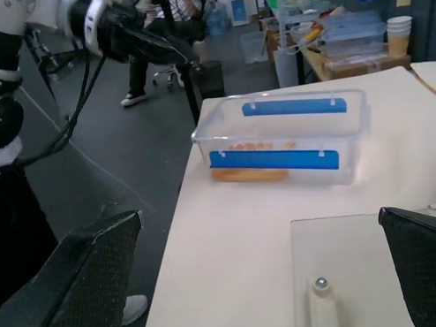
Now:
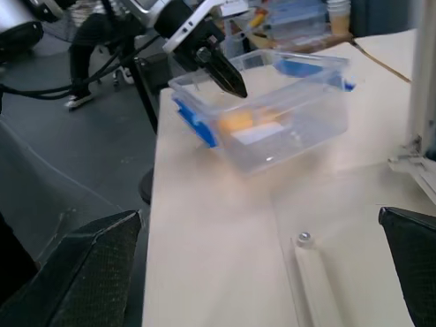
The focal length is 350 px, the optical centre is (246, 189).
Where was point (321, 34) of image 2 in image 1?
[377, 53]
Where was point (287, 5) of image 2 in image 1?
[344, 22]
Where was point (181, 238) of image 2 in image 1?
[194, 260]
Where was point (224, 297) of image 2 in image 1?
out of view
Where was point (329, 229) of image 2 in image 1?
[352, 275]
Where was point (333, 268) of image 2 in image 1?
[349, 322]
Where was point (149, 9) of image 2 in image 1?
moved
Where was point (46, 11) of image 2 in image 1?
moved
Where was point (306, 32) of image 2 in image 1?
[362, 51]
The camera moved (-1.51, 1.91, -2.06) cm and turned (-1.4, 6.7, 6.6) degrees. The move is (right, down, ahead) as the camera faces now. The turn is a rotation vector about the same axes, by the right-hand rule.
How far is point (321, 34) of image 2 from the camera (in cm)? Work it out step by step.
In image 1: (377, 53)
Lens distortion: small
Without the rotation = (377, 53) rotated by (1.4, -6.7, -6.6) degrees = (317, 36)
Parallax in x = 317 − 321 = -4 px, too small to triangulate
Depth by eye ≈ 115.2 cm
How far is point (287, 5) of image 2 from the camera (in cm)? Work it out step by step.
In image 1: (344, 22)
Lens distortion: small
Without the rotation = (344, 22) rotated by (1.4, -6.7, -6.6) degrees = (282, 7)
Parallax in x = 282 − 287 = -5 px, too small to triangulate
Depth by eye ≈ 121.4 cm
